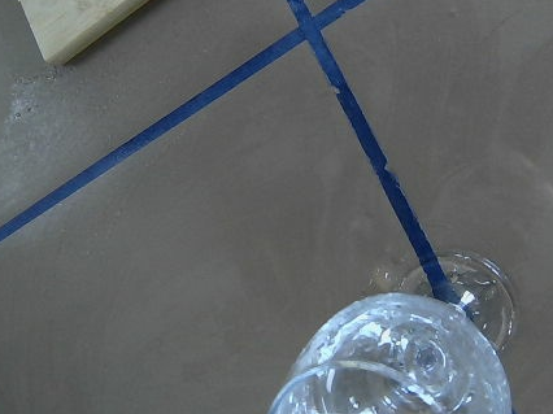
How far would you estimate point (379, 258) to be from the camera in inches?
14.72

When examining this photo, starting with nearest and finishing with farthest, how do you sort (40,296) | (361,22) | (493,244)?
(493,244) < (361,22) < (40,296)

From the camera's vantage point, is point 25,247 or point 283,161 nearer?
point 283,161

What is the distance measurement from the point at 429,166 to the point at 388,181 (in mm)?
26

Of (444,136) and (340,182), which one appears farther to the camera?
(340,182)

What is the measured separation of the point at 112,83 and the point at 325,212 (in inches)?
7.56

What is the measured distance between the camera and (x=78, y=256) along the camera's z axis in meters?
0.47

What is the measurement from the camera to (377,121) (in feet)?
1.21

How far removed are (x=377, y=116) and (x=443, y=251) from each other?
9.1 cm

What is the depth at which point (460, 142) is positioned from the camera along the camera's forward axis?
1.143ft

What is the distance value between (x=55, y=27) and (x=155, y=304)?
8.60 inches

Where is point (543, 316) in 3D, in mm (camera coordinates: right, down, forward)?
(150, 61, 336)

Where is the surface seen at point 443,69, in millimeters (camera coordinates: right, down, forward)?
(99, -82, 349)

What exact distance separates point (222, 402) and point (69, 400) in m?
0.14

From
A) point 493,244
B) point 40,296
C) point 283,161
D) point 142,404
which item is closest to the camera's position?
point 493,244

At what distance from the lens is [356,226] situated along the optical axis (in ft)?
1.24

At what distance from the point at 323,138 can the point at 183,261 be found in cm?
13.7

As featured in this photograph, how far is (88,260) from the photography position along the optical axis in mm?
468

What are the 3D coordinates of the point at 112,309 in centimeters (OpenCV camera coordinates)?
(-12.4, 7.7, 46.2)

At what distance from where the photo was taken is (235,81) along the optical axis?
0.41 meters

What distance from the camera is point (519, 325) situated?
1.122 feet

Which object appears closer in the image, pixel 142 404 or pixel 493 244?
pixel 493 244

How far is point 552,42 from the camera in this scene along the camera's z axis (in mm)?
324
